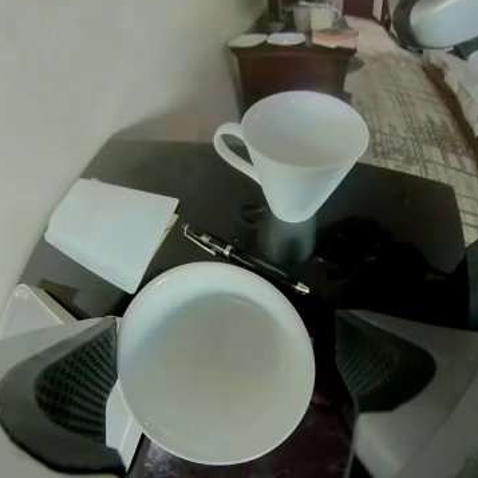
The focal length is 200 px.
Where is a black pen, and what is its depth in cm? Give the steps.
Pixel: (205, 241)
Edge pixels: (183, 231), (309, 288)
Size in the image = sqrt((309 - 183)**2 + (288 - 231)**2) = 138 px
Physical size ~ 14.5 cm
Depth = focal length * physical size / size in the image = 200 * 14.5 / 138 = 21.0 cm
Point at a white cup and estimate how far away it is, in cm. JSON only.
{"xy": [327, 135], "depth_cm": 15.3}
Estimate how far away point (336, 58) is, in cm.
54.9
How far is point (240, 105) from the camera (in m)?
0.917
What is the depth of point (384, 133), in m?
1.102
